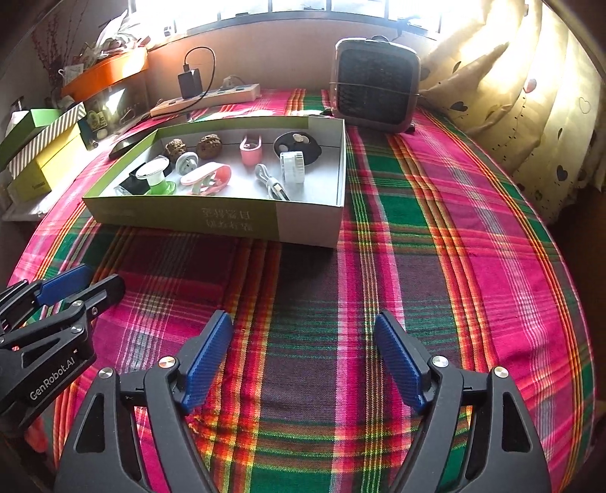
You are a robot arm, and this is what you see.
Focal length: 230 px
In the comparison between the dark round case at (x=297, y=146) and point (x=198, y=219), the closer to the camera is point (x=198, y=219).
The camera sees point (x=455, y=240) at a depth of 15.7 centimeters.
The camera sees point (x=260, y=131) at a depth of 23.2 centimeters.
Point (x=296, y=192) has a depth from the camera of 18.6 centimeters.
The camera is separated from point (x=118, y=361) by 10.0 centimeters.
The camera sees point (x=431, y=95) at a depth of 37.7 centimeters.
